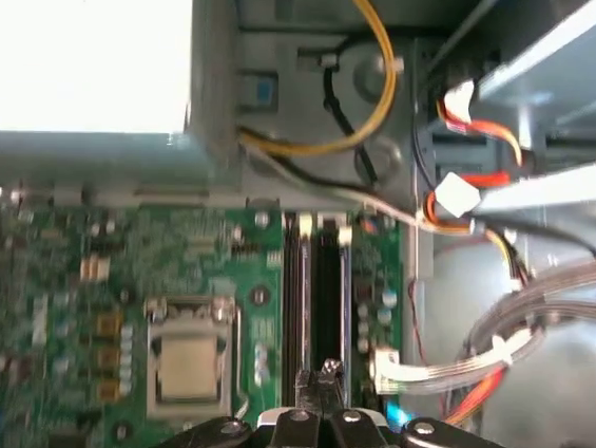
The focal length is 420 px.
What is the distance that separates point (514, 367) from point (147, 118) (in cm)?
26.5

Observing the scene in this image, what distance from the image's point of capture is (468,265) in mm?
259

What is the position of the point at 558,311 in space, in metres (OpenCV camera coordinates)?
(0.109, 0.036, 0.175)

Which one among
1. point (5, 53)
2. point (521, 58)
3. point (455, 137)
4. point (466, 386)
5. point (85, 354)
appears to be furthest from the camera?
point (455, 137)

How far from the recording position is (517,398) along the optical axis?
264 mm

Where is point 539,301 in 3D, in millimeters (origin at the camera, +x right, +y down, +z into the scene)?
(105, 34, 181)

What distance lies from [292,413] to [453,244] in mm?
175

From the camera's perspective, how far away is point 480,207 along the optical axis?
172 mm

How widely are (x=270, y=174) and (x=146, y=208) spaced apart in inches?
2.91

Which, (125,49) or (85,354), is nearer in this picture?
(125,49)

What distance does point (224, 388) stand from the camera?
227mm

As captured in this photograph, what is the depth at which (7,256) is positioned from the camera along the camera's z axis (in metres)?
0.227

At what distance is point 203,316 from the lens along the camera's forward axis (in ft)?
0.754

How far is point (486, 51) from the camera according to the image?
18.0 centimetres

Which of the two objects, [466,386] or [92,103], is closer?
[92,103]

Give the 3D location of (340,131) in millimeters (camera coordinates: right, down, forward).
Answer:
(25, -56, 253)

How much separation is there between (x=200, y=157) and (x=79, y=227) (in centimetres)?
13.6

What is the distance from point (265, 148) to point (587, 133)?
0.189 m

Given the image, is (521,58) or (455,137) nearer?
(521,58)

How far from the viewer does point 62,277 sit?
22.9 cm

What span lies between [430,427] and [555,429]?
21.8 cm

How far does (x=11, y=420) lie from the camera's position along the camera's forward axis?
0.737 feet

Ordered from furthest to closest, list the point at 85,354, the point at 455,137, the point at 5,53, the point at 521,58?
1. the point at 455,137
2. the point at 85,354
3. the point at 521,58
4. the point at 5,53
